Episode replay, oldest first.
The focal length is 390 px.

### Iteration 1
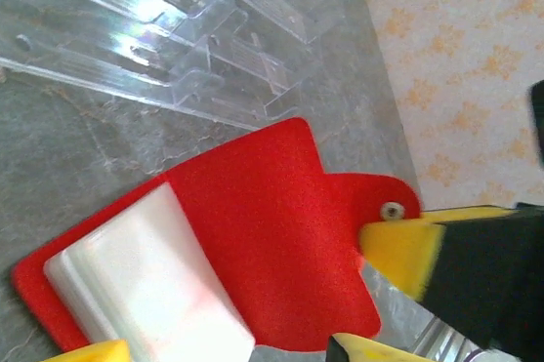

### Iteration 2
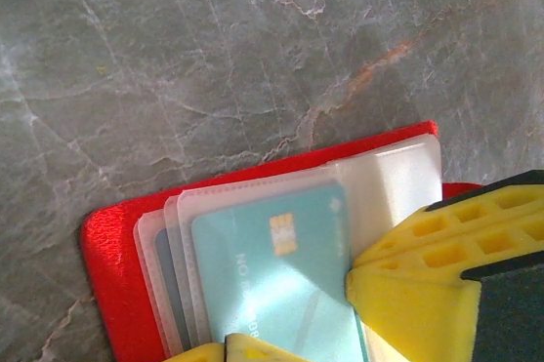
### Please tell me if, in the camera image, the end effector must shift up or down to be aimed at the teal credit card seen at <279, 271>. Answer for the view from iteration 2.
I'd say up.

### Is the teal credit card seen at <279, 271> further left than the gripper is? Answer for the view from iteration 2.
No


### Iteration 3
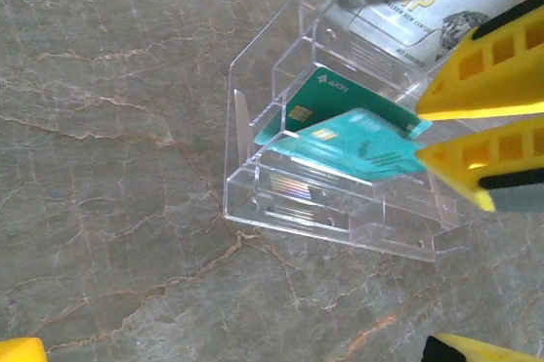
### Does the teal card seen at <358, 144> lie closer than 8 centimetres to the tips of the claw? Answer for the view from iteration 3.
No

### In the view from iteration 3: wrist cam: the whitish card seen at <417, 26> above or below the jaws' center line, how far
7.3 centimetres up.

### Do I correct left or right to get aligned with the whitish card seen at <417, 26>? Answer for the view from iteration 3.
Right for the whitish card seen at <417, 26>.

